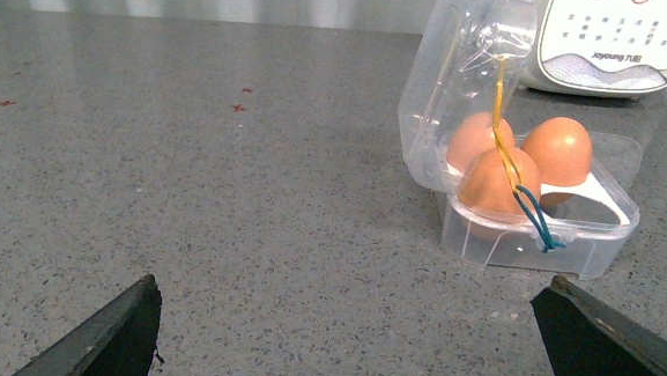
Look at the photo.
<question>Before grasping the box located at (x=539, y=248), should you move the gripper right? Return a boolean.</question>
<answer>True</answer>
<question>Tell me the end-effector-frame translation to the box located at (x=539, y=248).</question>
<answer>Right: 111 millimeters; down: 72 millimeters; forward: 113 millimeters</answer>
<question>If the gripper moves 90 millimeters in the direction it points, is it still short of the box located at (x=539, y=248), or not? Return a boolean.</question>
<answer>True</answer>
